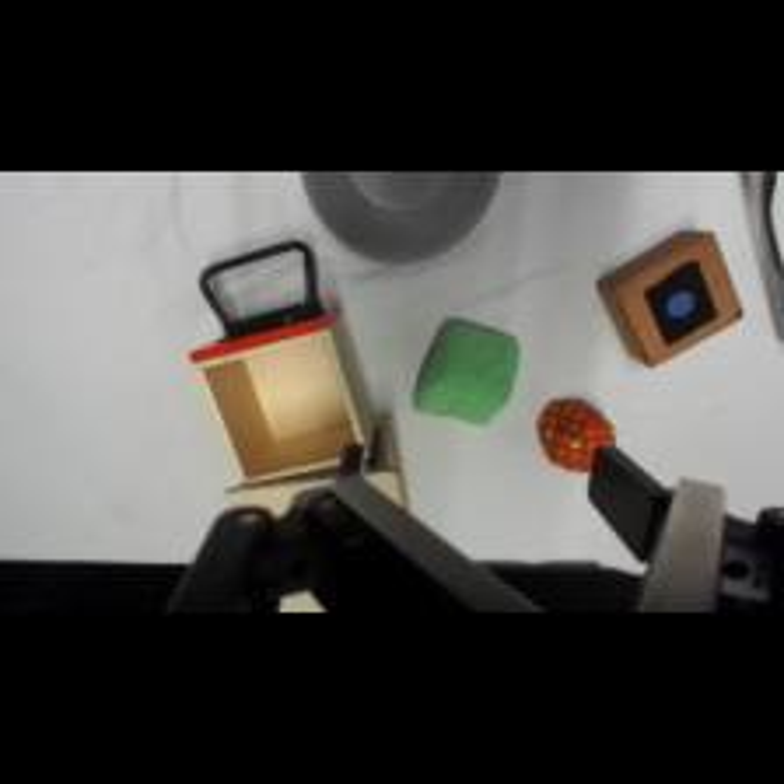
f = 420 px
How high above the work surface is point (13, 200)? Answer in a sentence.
Relative to the work surface, the height of point (13, 200) is 0 mm.
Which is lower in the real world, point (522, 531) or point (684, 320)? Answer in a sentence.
Of point (522, 531) and point (684, 320), point (522, 531) is lower.
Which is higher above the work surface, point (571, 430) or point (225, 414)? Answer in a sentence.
Of point (571, 430) and point (225, 414), point (225, 414) is higher.
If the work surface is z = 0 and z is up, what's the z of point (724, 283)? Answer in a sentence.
Relative to the work surface, the height of point (724, 283) is 38 mm.
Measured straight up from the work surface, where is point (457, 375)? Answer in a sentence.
Relative to the work surface, the height of point (457, 375) is 43 mm.
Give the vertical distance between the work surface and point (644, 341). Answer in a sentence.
Measured up from the work surface, point (644, 341) is at 38 mm.
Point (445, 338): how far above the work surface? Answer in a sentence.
Measured up from the work surface, point (445, 338) is at 20 mm.
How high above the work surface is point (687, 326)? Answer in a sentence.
Measured up from the work surface, point (687, 326) is at 38 mm.
